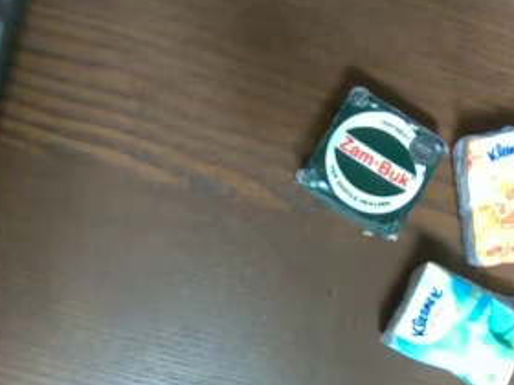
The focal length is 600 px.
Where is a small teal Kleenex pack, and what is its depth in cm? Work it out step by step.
Position in the image: (458, 329)
Edges: (442, 367), (481, 288)
Span in pixels = sqrt((481 - 442)**2 + (367 - 288)**2) = 88 px
Real span ~ 4.8 cm
Depth = focal length * real span / span in pixels = 600 * 4.8 / 88 = 32.7 cm
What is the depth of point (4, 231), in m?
0.321
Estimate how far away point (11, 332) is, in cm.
32.2
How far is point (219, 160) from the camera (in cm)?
33.6
